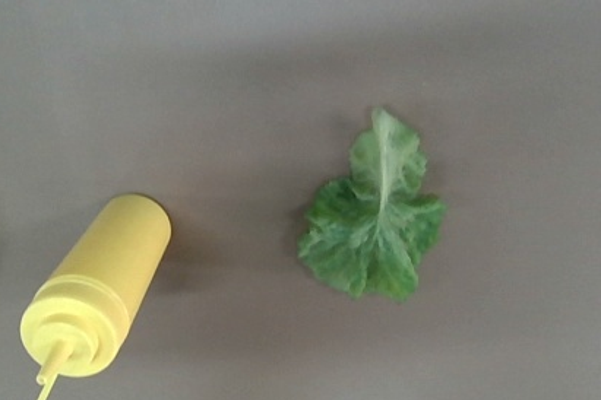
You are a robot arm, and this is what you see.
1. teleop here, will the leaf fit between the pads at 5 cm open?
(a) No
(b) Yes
a
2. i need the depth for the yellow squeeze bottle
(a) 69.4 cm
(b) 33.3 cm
b
